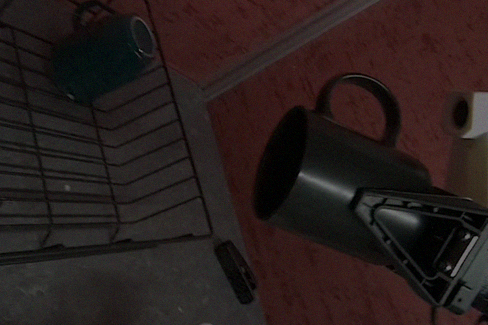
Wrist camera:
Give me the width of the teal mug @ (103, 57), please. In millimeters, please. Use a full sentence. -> From the image, the width of the teal mug @ (103, 57) is estimated at 104 millimeters.
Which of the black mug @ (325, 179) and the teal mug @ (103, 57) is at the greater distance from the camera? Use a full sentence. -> Between the black mug @ (325, 179) and the teal mug @ (103, 57), the greater distance from the camera belongs to the teal mug.
